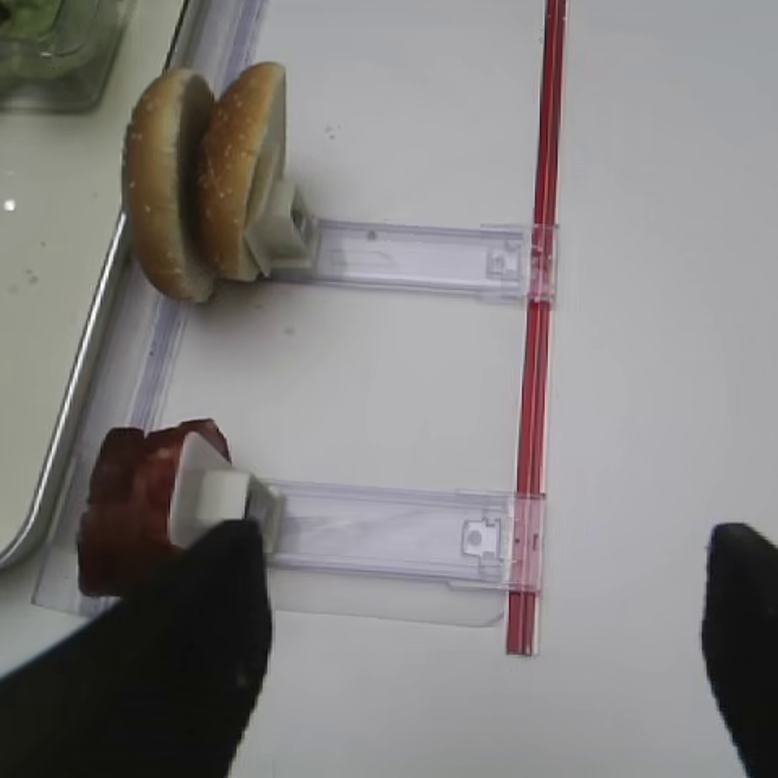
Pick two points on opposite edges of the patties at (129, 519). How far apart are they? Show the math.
Actual size ≈ 6.2 cm
Opposite edges: (91, 596), (177, 427)
Apparent size = √((177 − 91)² + (596 − 427)²) = 190 px
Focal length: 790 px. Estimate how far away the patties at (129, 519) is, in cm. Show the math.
Distance = focal length × actual size / apparent size = 790 × 6.2 / 190 = 25.8 cm
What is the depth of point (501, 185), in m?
0.38
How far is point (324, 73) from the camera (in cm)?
41.0
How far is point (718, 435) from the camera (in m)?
0.33
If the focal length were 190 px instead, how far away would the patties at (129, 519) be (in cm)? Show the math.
Distance = focal length × actual size / apparent size = 190 × 6.2 / 190 = 6.2 cm
